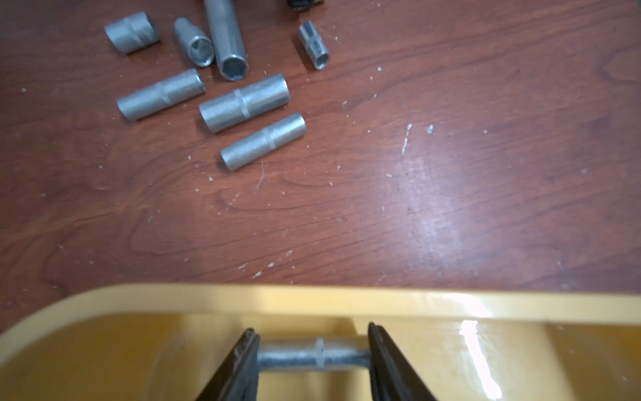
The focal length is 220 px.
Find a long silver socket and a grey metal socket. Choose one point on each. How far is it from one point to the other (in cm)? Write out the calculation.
Long silver socket: at (283, 131), depth ~ 12.2 cm
Grey metal socket: at (172, 91), depth ~ 12.6 cm
Difference in the image plane ~ 6.7 cm
Depth difference = 12.6 - 12.2 = 0.4 cm
Total distance = sqrt(difference in the image plane**2 + depth difference**2) = sqrt(6.7**2 + 0.4**2) = 6.7 cm
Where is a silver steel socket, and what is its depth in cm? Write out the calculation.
Location: (194, 42)
Edge pixels: (183, 50), (204, 33)
Span in the image = sqrt((204 - 183)**2 + (50 - 33)**2) = 27 px
Physical span ~ 1.5 cm
Distance from the camera = focal length * physical span / span in the image = 220 * 1.5 / 27 = 12.2 cm
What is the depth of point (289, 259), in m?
0.116
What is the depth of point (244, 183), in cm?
12.4
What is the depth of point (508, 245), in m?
0.115
